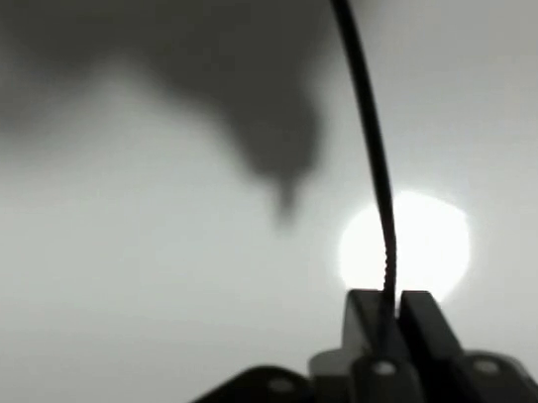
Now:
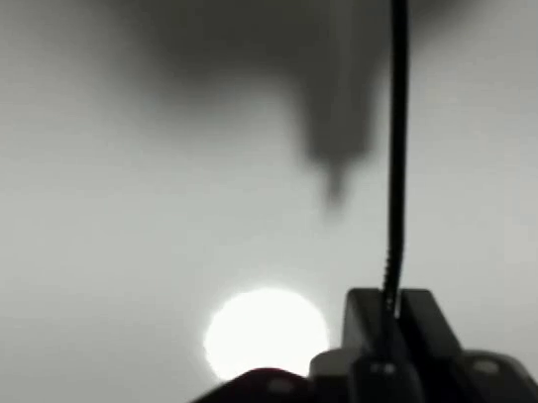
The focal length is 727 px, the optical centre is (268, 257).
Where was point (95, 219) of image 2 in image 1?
[146, 139]
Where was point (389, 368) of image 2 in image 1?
on the gripper
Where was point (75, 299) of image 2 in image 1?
[160, 229]
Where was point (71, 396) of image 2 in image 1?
[196, 328]
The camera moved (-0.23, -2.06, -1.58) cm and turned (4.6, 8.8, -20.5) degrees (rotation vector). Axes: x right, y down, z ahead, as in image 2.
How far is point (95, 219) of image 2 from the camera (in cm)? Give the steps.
Same point in image 1: (146, 139)
Lens distortion: small
With the camera's turn undone = (146, 139) rotated by (-4.6, -8.8, 20.5) degrees = (72, 138)
Parallax in y = 138 - 219 = -81 px
Pixels from centre = 138 - 257 = -119 px
Depth = (focal length * move down - pixels from centre * move ahead) / parallax = (727 * (-2.06) - (-119) * (-1.58)) / (-81) = (-1497.62 - 188.02) / (-81) = -1685.64 / (-81) = 20.8 cm
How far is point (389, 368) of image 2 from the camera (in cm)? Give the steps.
Same point in image 1: it moves with the camera, so can't triangulate
Estimated depth ~ 12.7 cm
